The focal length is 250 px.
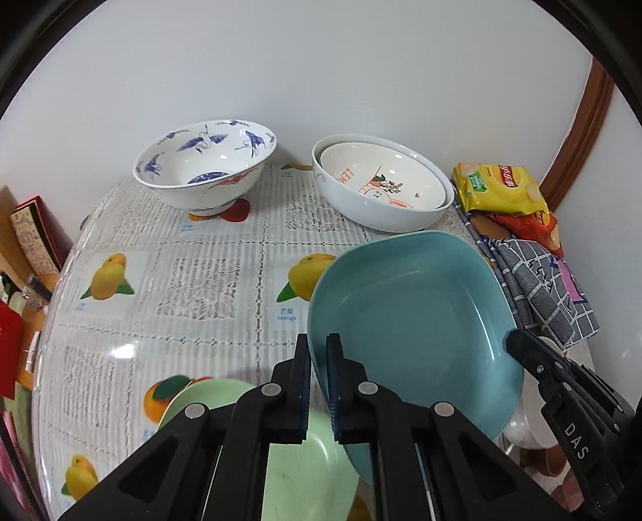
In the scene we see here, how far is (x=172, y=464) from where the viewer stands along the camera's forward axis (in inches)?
1.62

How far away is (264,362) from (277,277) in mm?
86

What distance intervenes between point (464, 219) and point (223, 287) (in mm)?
380

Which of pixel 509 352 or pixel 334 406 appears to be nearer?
pixel 334 406

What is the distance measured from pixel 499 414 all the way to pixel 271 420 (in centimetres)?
14.7

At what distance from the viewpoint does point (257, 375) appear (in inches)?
7.45

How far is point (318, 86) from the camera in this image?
0.912 ft

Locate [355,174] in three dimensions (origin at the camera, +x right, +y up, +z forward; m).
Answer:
(0.059, 0.161, 0.351)

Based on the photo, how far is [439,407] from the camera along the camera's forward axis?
0.064 meters

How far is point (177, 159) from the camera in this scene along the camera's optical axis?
28.1 cm

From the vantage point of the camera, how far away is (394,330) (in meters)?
0.141

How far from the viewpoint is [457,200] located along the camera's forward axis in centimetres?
37.4

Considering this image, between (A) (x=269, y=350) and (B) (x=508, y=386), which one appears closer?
(B) (x=508, y=386)

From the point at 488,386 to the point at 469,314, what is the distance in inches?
2.11

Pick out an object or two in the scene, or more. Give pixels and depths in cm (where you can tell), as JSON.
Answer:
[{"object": "folded grey checked cloth", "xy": [537, 284]}, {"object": "teal rounded-square plate", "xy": [413, 321], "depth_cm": 14.5}, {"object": "white bowl", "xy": [381, 188], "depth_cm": 34.5}, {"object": "pale green plate", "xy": [305, 461], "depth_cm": 14.7}, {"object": "blue-and-white crane bowl", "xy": [205, 168], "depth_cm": 30.7}]

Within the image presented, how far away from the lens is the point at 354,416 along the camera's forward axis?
0.228ft

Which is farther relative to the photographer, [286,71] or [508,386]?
[286,71]

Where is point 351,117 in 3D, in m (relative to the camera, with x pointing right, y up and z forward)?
(0.054, 0.252, 0.322)
